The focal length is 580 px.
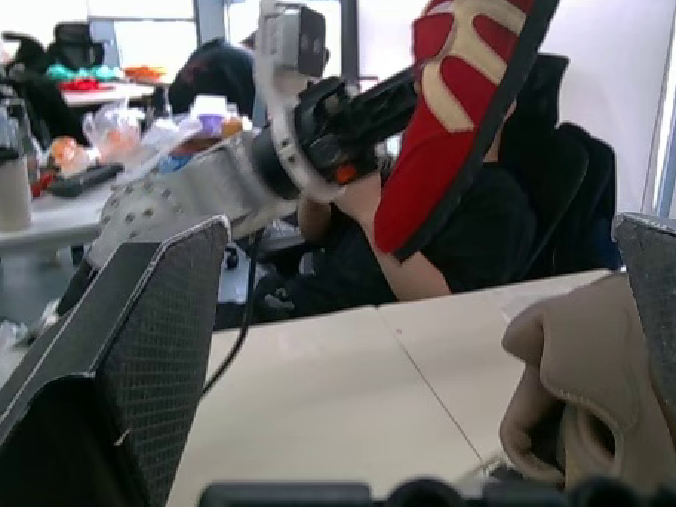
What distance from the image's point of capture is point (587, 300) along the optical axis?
21.5 cm

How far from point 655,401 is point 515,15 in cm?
16.0

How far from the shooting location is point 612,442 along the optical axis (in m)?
0.223

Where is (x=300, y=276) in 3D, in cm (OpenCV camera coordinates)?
(-7.3, 4.3, 115.9)

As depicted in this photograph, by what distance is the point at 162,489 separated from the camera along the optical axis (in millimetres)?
77

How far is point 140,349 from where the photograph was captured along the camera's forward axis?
0.231 feet

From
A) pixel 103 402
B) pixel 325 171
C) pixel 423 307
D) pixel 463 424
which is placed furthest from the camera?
pixel 423 307

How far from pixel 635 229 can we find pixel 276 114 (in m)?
0.279

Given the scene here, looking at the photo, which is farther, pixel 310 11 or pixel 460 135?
pixel 310 11

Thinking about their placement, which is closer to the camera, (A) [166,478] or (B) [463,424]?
(A) [166,478]

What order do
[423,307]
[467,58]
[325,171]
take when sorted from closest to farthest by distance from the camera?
1. [467,58]
2. [325,171]
3. [423,307]

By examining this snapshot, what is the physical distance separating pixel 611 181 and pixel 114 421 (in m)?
1.213

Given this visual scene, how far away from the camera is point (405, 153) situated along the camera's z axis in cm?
25.6

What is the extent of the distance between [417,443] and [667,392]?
0.501 m

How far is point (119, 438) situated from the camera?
67 millimetres

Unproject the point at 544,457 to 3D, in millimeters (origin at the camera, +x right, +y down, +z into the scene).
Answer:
(96, 94, 266)

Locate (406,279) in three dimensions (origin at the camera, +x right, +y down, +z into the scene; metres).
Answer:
(0.116, 0.042, 0.966)

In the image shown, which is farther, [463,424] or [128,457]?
[463,424]

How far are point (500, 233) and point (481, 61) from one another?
806mm

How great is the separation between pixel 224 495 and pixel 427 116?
22.1cm

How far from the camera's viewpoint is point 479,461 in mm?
534

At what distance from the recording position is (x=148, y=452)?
73 millimetres

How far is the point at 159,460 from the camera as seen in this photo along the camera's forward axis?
7.6 cm
